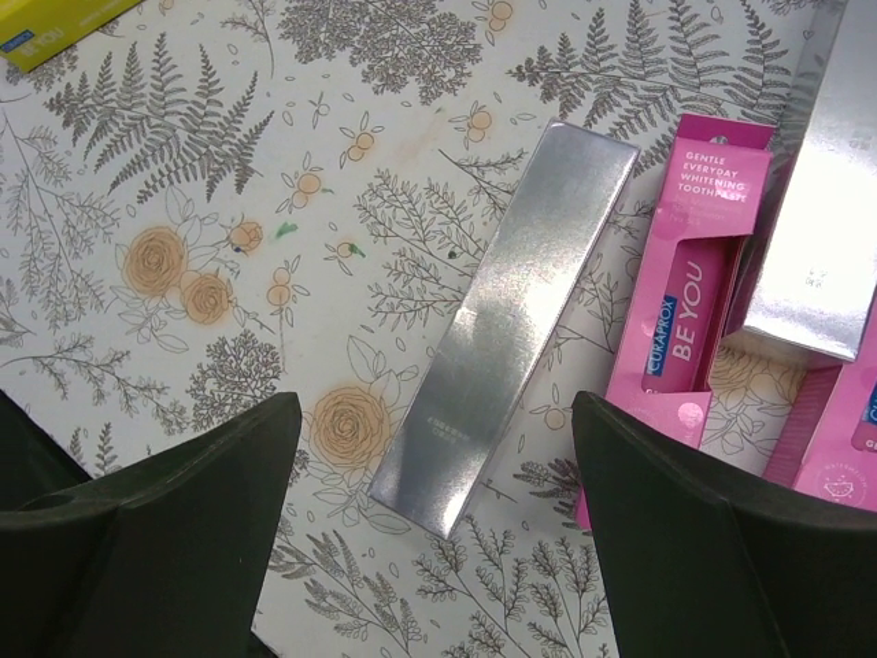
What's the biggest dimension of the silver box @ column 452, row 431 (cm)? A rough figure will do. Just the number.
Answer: 17
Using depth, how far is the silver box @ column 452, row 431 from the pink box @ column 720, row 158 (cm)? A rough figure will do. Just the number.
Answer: 15
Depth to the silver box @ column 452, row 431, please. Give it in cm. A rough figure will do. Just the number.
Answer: 21
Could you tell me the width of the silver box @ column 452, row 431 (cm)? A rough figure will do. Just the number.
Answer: 4
